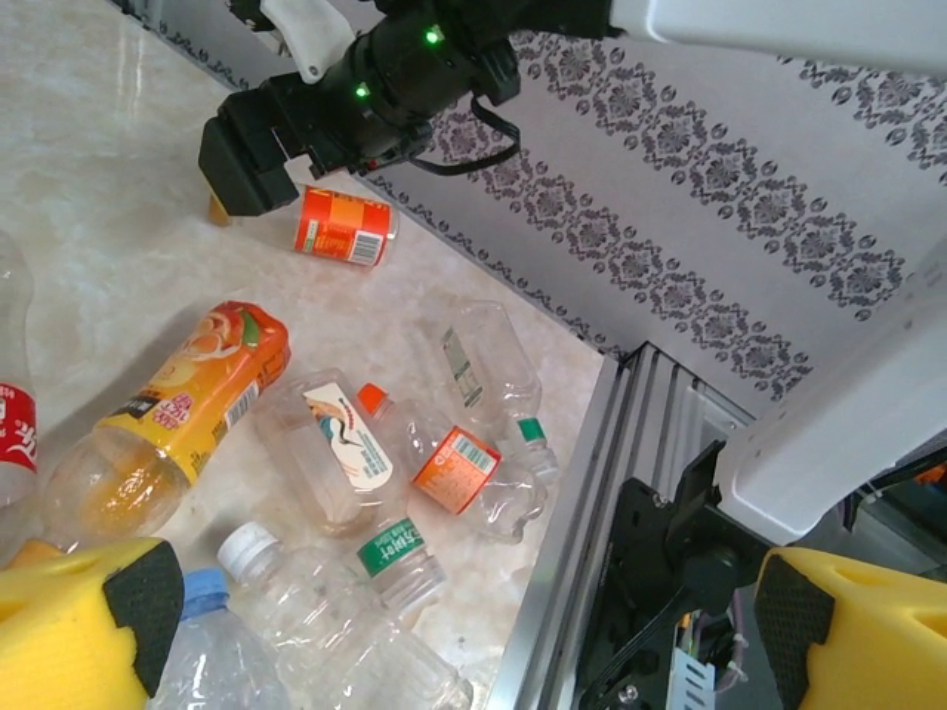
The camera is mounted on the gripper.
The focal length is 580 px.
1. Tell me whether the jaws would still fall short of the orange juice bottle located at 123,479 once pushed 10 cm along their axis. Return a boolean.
True
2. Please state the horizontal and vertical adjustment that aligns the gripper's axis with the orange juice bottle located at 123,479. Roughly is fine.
Left by 18 cm and down by 12 cm
